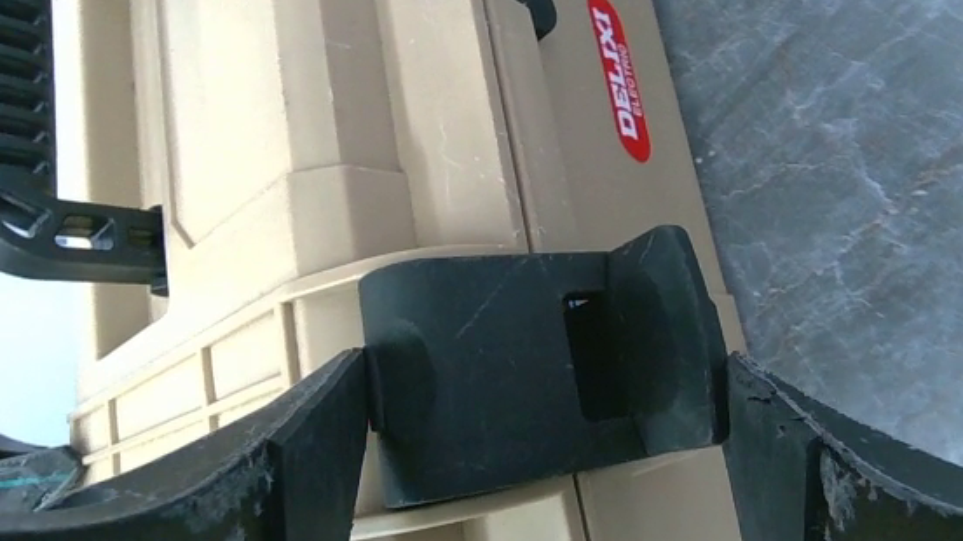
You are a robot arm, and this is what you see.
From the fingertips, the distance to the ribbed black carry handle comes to 16.4 centimeters.
